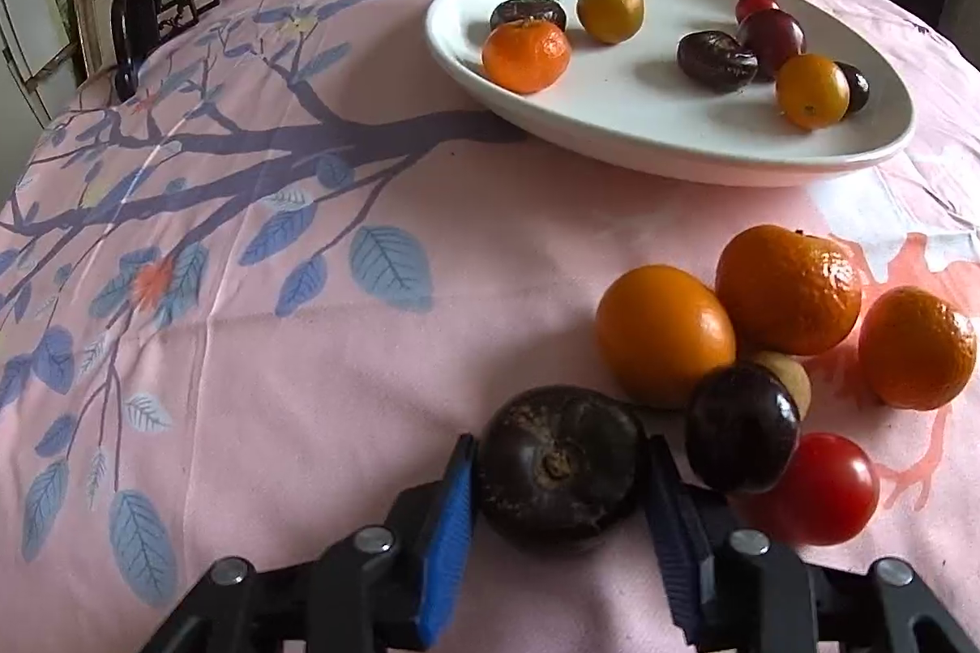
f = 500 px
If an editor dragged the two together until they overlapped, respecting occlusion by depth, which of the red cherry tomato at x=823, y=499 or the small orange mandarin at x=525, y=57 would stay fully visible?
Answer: the red cherry tomato
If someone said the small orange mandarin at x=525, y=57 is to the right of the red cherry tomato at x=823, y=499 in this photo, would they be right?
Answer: no
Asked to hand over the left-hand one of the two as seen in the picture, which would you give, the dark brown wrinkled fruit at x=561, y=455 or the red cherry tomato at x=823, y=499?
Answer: the dark brown wrinkled fruit
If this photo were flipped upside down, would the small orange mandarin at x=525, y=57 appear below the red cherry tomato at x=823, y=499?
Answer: yes
